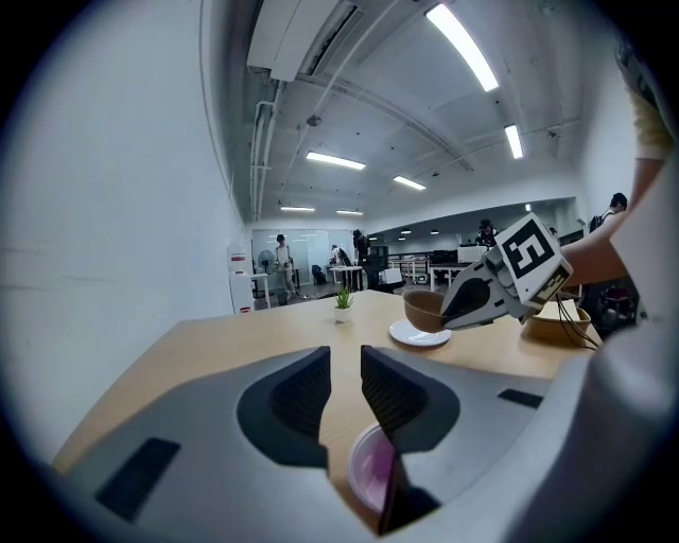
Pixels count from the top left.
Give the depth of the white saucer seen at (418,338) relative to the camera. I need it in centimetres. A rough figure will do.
35 cm
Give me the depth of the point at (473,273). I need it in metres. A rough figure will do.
0.21 m
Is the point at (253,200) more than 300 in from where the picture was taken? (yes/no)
no
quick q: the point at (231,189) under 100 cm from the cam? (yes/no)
no
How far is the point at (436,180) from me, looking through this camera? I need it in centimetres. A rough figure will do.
427 cm
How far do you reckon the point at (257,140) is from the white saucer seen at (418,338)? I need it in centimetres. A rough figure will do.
284 cm
